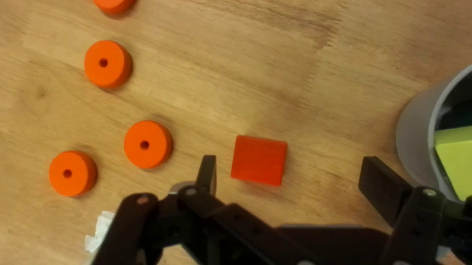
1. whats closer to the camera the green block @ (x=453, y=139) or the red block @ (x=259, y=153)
the green block
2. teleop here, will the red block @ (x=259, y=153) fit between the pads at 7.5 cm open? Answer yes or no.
yes
